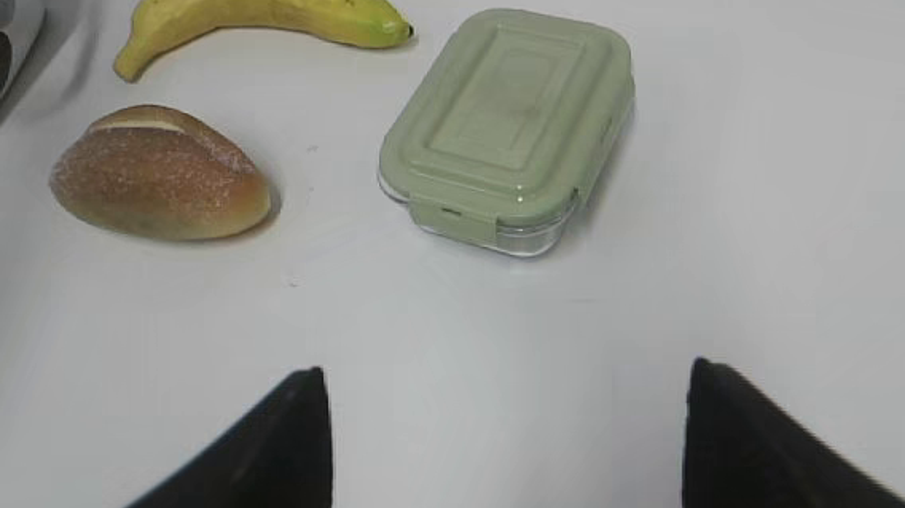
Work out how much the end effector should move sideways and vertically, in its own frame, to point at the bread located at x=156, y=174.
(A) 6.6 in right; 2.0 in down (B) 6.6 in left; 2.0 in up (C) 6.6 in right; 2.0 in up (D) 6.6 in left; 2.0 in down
D
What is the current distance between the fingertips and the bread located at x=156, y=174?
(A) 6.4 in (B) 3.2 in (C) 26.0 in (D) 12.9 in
D
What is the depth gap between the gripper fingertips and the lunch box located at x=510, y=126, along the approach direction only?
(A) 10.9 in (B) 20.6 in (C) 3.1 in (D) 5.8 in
A
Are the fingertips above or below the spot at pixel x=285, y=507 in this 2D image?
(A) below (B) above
B
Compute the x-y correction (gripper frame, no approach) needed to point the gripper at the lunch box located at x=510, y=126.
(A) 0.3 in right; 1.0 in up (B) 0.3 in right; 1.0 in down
B
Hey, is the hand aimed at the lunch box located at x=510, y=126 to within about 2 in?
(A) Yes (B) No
A
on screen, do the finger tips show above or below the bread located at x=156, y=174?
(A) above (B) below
B
